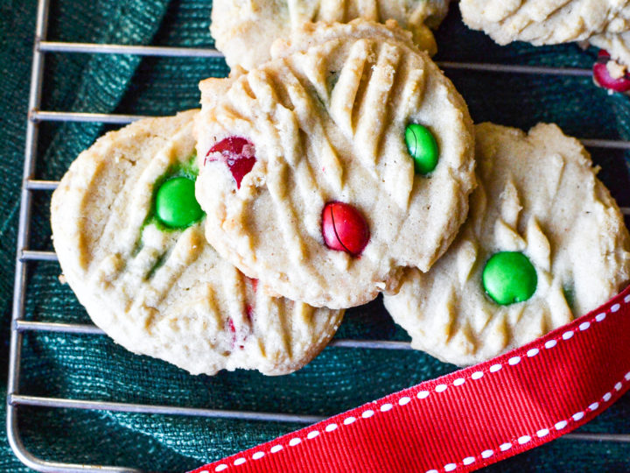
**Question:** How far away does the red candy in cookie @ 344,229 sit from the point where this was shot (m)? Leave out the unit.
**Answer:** 0.244

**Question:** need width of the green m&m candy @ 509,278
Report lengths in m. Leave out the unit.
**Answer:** 0.013

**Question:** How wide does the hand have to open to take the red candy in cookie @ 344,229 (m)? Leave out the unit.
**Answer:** 0.013

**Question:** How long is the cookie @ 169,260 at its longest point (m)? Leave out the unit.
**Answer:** 0.069

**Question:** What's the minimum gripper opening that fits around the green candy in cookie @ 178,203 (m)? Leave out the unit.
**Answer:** 0.012

